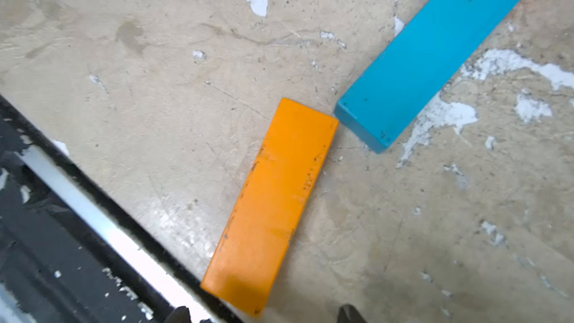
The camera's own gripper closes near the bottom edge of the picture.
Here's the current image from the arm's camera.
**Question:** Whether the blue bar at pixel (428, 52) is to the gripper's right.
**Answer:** Yes

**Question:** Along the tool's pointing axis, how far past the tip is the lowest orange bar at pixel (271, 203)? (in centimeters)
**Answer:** ~3.8 cm

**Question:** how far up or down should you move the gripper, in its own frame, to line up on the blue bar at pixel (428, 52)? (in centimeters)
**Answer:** 7.5 cm up

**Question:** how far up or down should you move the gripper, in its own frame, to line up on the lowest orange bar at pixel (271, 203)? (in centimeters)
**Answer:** 2.0 cm up

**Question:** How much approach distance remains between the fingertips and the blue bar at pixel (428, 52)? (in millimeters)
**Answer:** ~68 mm

